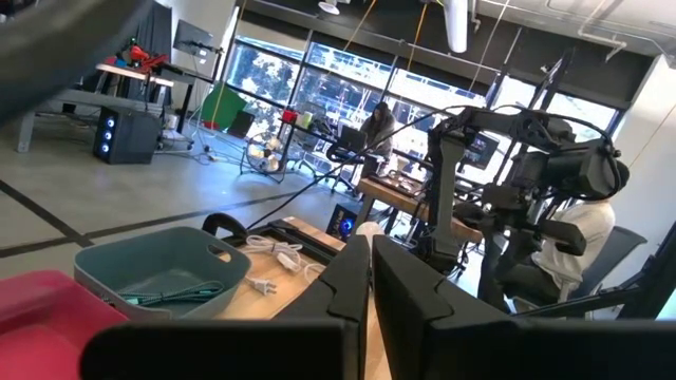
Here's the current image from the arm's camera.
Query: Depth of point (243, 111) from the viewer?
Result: ~5.25 m
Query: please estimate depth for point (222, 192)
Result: ~3.60 m
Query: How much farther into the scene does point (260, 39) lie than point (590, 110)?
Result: ~1.48 m
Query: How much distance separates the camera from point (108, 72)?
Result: ~3.44 m
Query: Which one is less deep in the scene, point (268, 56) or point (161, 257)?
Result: point (161, 257)
